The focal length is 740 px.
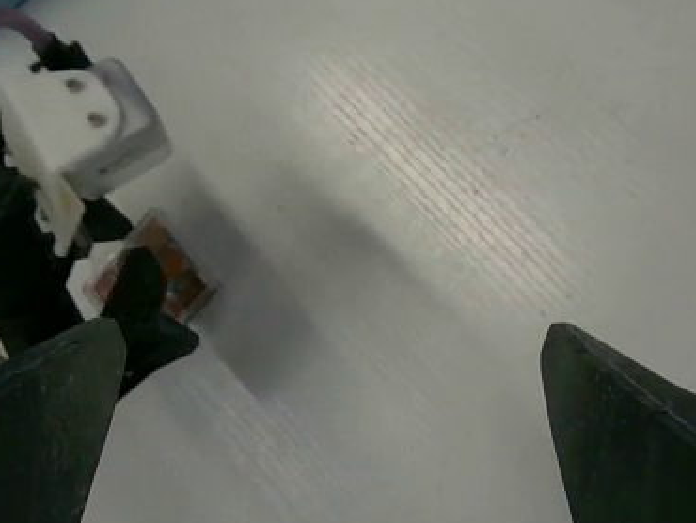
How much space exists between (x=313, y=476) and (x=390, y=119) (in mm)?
196

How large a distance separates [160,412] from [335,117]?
0.654ft

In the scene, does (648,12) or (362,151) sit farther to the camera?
(362,151)

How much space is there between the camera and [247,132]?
43.4 cm

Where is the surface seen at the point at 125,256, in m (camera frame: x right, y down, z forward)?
(-0.093, -0.002, 0.310)

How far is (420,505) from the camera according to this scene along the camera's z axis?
0.37 meters

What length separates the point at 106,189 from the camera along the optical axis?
29.5 cm

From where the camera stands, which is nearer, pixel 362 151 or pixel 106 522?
pixel 362 151

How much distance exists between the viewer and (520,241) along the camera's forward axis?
1.201 feet

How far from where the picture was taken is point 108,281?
0.46m

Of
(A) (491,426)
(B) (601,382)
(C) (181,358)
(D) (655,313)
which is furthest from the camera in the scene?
(C) (181,358)

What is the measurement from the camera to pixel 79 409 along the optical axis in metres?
0.13

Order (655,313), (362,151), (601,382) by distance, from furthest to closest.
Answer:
1. (362,151)
2. (655,313)
3. (601,382)

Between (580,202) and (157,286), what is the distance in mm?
203

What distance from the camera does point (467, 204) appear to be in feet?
1.24

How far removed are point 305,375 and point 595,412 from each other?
295 millimetres

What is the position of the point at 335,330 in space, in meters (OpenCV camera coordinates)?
(-0.007, 0.037, 0.399)

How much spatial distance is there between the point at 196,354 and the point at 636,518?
355mm

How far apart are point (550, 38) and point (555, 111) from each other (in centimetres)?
3.9

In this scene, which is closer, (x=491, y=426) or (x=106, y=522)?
(x=491, y=426)

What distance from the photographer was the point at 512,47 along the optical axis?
14.88 inches

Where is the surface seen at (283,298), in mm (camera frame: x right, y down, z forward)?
(-36, 20, 413)

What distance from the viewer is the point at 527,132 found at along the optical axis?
370 millimetres
